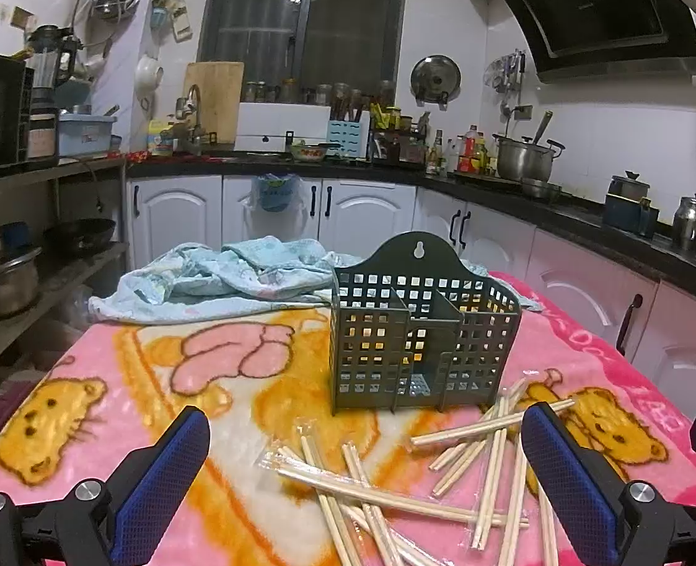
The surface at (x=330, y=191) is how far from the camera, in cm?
Depth: 156 cm.

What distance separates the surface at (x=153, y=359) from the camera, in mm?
400 mm from the camera.

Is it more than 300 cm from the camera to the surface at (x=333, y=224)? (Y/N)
N

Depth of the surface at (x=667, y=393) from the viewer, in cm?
45 cm.

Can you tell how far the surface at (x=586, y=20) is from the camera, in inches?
37 in or so.

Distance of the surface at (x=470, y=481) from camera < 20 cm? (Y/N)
N

